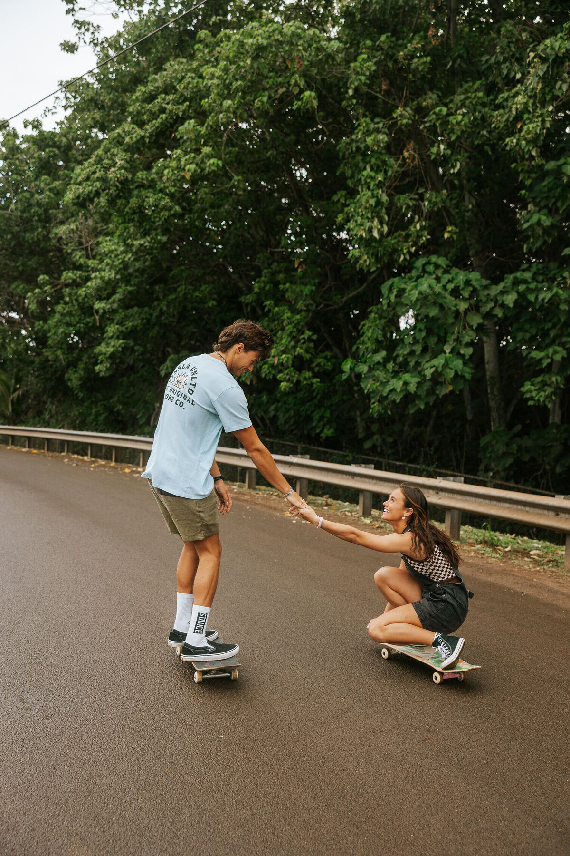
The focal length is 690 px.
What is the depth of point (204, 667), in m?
4.06
